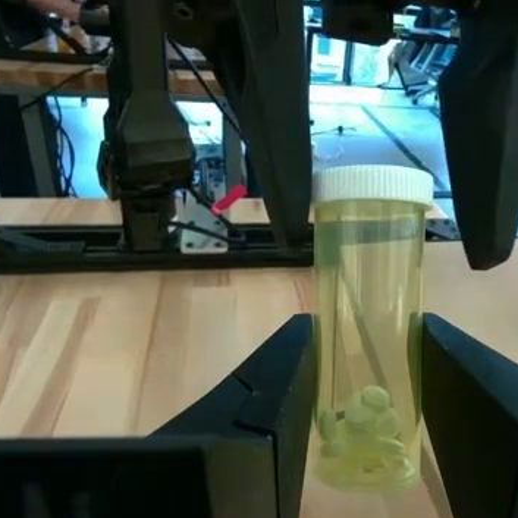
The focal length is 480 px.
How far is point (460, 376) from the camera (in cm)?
7.8
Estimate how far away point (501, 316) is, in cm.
25.2
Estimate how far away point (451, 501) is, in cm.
8.4
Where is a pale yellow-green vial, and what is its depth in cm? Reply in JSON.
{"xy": [370, 197], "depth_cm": 9.1}
